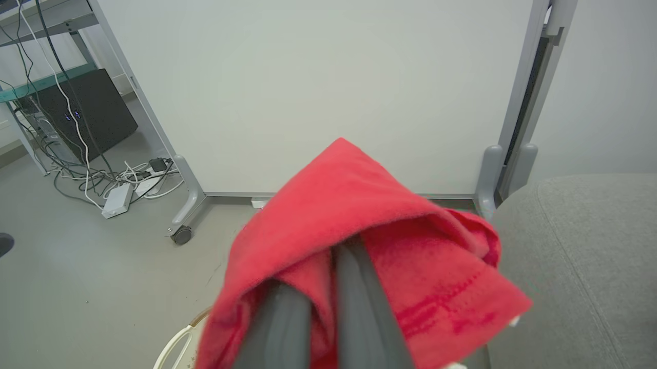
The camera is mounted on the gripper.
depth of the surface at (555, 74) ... 51.4 centimeters
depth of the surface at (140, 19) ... 59.4 centimeters
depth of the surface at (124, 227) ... 97.2 centimeters
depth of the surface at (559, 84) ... 52.5 centimeters
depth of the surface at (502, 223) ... 40.1 centimeters
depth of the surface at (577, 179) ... 36.1 centimeters
